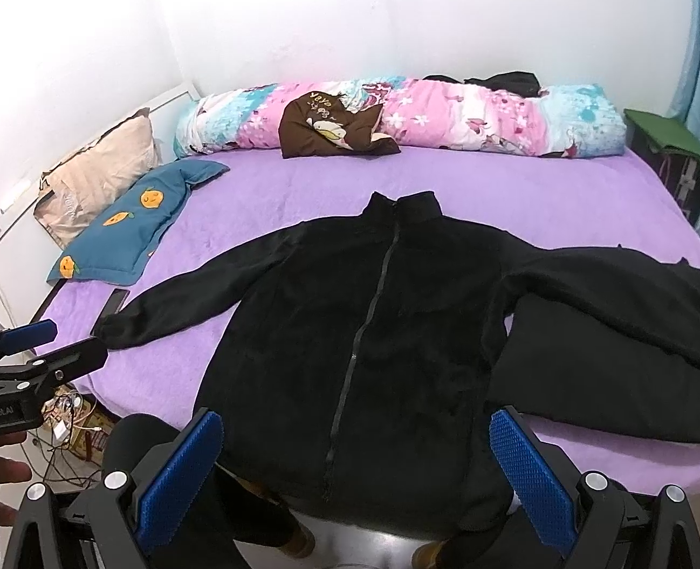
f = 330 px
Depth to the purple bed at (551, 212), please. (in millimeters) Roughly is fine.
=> It's 744 mm away.
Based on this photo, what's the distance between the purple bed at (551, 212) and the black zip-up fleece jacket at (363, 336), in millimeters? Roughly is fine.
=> I'd say 613 mm.
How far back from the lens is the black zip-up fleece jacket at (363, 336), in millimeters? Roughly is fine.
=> It's about 552 mm away.
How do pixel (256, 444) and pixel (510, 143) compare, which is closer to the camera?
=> Pixel (256, 444) is nearer.
